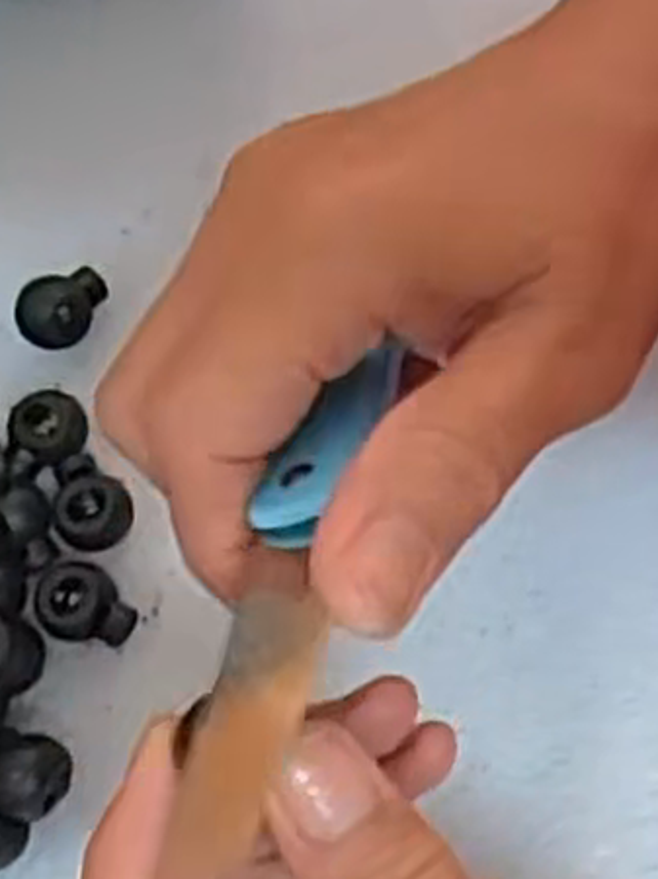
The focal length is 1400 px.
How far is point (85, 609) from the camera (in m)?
0.312
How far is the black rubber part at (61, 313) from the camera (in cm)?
34.0
